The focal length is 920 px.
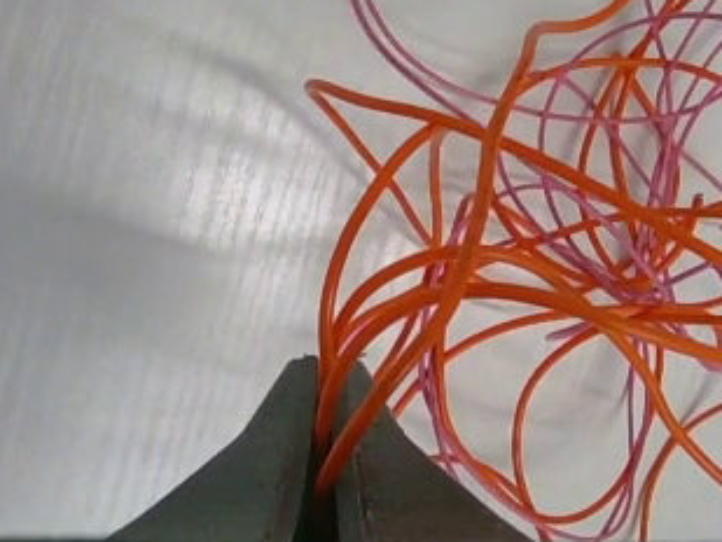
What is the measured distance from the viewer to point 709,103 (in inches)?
9.12

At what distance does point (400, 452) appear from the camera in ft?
0.334

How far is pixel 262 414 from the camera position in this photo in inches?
4.56

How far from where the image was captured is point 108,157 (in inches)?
7.38

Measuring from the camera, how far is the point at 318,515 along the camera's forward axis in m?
0.089

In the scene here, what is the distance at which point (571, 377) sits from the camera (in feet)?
0.767

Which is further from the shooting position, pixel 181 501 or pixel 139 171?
pixel 139 171

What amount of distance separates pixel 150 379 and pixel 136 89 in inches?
2.45

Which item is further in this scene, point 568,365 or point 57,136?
point 568,365

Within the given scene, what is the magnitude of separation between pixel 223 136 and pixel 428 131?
0.151 ft

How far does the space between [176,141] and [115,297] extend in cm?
3.6

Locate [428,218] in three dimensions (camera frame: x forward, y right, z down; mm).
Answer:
(213, 15, -12)

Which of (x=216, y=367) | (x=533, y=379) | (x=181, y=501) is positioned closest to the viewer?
(x=181, y=501)

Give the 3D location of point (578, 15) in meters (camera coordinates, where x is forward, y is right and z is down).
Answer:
(0.215, 0.051, -0.060)

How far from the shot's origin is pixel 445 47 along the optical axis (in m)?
0.206

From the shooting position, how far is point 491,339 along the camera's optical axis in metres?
0.224

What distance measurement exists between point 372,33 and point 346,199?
0.120ft

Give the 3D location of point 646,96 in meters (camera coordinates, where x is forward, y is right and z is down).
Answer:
(0.224, 0.069, -0.042)

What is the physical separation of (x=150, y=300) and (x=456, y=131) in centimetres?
7.8

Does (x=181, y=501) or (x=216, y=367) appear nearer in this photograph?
(x=181, y=501)

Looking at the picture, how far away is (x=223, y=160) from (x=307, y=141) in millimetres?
19

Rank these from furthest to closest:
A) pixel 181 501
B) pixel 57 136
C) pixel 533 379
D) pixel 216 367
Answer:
pixel 533 379
pixel 216 367
pixel 57 136
pixel 181 501

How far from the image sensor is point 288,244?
203 mm
